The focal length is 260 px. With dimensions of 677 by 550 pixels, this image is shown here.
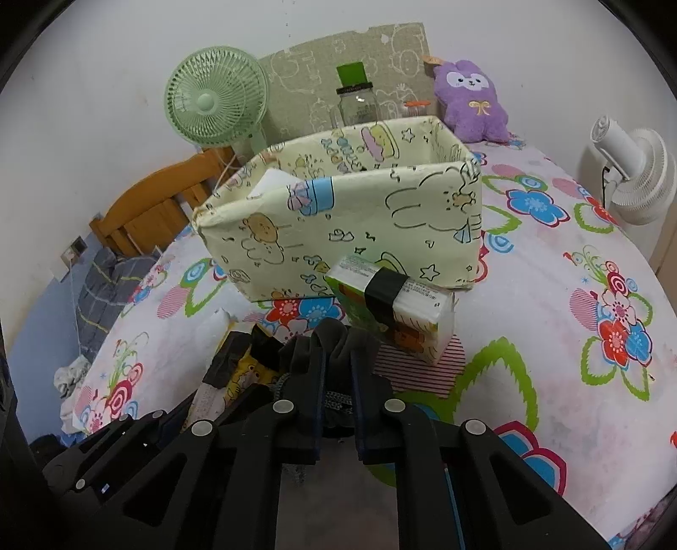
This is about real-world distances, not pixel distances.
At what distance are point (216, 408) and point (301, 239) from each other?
11.0 cm

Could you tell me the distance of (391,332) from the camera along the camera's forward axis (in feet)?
0.474

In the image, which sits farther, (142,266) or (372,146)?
(142,266)

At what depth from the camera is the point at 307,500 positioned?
108 millimetres

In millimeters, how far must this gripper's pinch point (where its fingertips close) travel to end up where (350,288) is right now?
39

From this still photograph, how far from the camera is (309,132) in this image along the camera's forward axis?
56.7 centimetres

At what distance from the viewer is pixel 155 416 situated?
0.094 metres

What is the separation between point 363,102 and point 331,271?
41.4 cm

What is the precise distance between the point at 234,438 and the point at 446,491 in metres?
0.060

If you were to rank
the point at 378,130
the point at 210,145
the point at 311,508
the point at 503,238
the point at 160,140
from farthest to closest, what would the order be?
the point at 160,140
the point at 210,145
the point at 378,130
the point at 503,238
the point at 311,508

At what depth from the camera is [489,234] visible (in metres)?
0.209

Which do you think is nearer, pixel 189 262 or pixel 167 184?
pixel 189 262

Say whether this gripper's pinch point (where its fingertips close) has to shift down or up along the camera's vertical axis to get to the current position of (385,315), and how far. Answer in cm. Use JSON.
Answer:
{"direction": "up", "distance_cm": 2.3}

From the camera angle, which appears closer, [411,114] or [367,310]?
[367,310]

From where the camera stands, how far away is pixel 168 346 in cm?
22.5

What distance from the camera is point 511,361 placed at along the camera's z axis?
0.129 meters

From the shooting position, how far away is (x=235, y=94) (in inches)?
12.94

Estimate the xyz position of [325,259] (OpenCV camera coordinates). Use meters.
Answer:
(-0.007, -0.020, 0.172)

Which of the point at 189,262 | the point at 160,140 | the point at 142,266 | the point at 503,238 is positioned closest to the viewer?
the point at 503,238

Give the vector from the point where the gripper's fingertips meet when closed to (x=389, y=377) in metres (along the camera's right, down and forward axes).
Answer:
(0.031, 0.017, 0.021)

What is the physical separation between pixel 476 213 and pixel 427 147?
0.468 feet

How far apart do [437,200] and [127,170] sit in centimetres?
104.9

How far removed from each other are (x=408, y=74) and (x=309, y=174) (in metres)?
0.431

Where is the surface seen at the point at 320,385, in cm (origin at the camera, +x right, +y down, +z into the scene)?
(-0.6, 3.4, 8.9)

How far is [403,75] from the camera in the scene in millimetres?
427

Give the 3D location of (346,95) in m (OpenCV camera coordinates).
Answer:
(0.018, -0.358, 0.384)

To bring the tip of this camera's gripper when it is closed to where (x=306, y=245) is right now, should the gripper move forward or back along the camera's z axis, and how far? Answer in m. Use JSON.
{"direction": "forward", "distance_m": 0.036}
